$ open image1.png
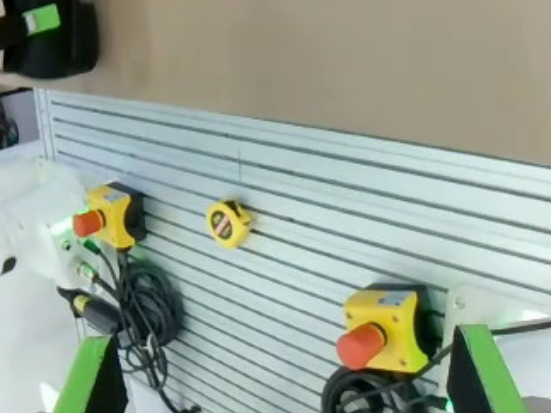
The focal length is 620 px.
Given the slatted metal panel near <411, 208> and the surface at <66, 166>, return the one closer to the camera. The slatted metal panel near <411, 208> is closer to the camera.
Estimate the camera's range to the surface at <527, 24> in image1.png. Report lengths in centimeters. I'd estimate 35.0 cm.
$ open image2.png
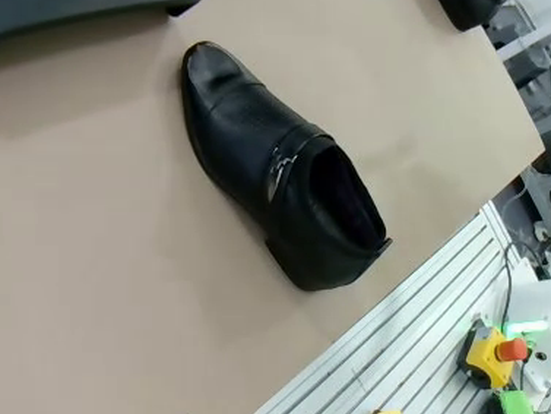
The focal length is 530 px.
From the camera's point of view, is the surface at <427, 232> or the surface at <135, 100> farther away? That's the surface at <427, 232>.
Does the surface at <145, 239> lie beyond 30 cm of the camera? Yes
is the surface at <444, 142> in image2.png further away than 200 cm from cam No
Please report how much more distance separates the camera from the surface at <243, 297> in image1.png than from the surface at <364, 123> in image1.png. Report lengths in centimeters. 39.1 cm.
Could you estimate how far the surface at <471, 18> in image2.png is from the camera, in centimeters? The camera is 88.1 cm from the surface at <471, 18> in image2.png.
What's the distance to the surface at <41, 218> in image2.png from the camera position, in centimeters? 39.8 cm or so.
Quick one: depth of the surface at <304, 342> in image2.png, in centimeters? 49.9 cm or so.
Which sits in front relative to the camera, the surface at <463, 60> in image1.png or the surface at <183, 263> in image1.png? The surface at <463, 60> in image1.png is closer.
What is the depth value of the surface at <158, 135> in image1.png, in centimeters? Estimated at 85.7 cm.
